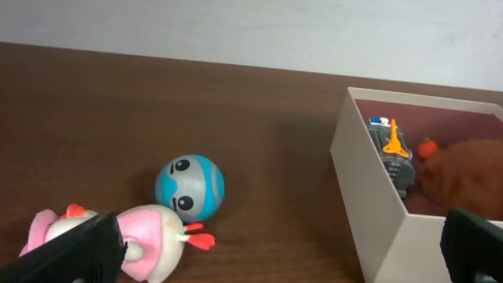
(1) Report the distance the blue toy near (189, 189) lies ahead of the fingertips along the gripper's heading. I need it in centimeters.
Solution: Approx. 14.3 cm.
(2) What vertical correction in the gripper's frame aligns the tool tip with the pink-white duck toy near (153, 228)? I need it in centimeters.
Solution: It's 10.6 cm down in the gripper's frame.
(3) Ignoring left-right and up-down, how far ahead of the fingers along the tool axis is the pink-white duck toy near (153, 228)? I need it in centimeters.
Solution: Estimated 10.2 cm.
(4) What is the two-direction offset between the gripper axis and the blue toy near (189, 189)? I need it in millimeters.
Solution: Go 77 mm left and 105 mm down.
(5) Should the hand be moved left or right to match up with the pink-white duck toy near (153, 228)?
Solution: I'm going with left.
